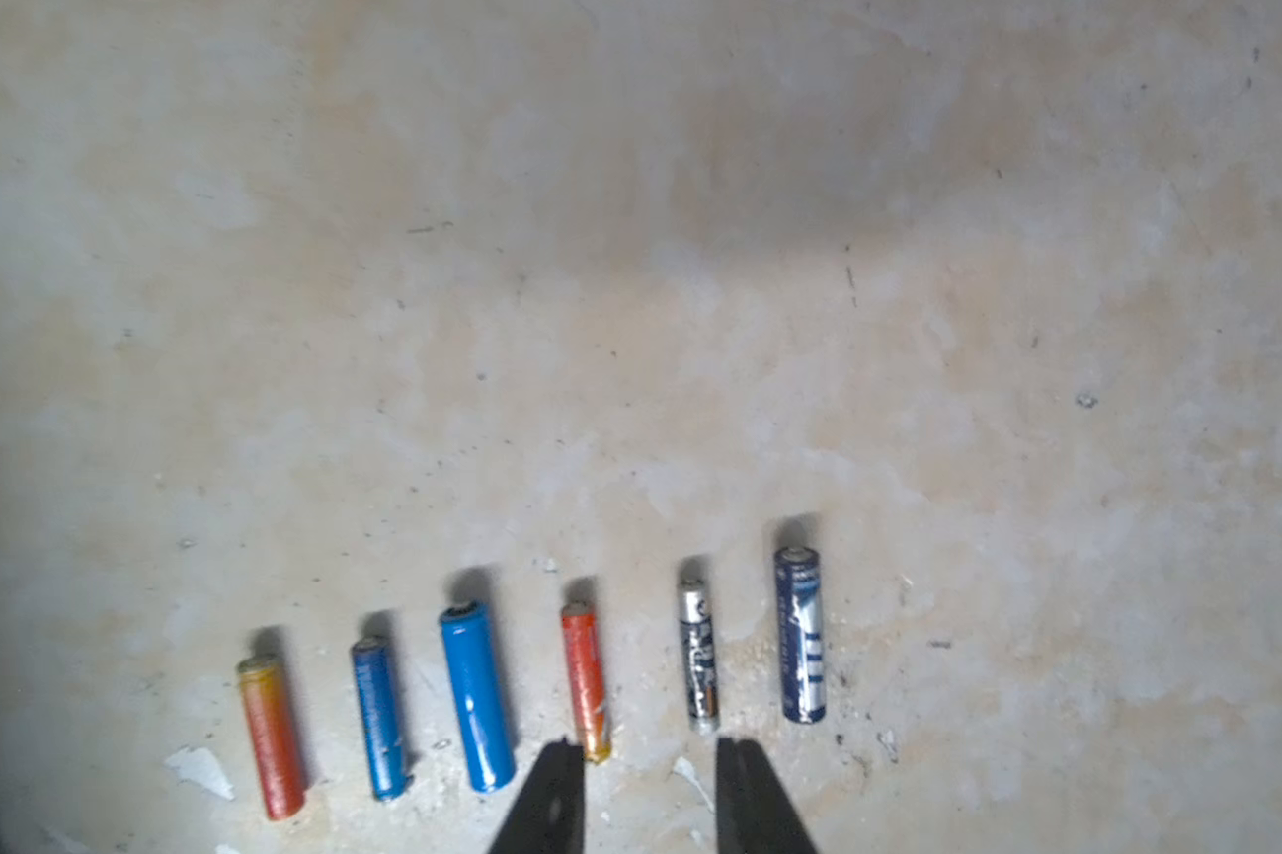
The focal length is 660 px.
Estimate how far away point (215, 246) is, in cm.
18.1
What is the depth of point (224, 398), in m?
0.185
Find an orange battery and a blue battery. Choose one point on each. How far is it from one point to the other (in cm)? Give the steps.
Orange battery: at (263, 675), depth ≈ 18.4 cm
Blue battery: at (467, 622), depth ≈ 18.6 cm
Offset in the image plane ≈ 5.8 cm
Depth offset = 18.6 − 18.4 = 0.2 cm
Straight-line distance = √(offset in the image plane² + depth offset²) = √(5.8² + 0.2²) = 5.8 cm
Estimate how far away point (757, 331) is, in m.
0.200
